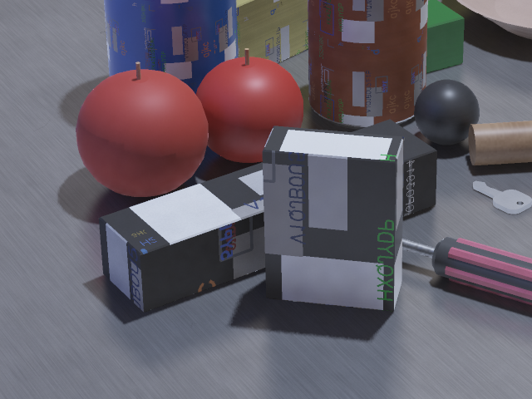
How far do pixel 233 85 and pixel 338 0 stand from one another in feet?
0.28

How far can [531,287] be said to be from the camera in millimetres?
985

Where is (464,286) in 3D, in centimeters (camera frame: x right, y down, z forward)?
(10.7, 4.7, 101.5)

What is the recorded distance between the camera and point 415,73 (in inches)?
45.57

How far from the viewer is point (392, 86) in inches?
45.27

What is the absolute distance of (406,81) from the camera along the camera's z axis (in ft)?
3.79

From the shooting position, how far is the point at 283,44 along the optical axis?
124.4 cm

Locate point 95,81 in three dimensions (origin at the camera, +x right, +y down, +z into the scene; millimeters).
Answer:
(-112, -78, 1232)

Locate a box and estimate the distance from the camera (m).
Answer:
[333,217], 0.973 m

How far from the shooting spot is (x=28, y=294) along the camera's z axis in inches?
40.05

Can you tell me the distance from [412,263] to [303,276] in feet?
0.24

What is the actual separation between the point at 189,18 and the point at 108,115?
104 millimetres

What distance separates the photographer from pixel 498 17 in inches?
50.76

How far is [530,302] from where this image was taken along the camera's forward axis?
3.255 ft

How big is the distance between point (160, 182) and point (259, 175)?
0.06 m

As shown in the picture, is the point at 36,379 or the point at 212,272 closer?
the point at 36,379

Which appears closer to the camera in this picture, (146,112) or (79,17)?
(146,112)

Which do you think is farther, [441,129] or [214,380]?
[441,129]
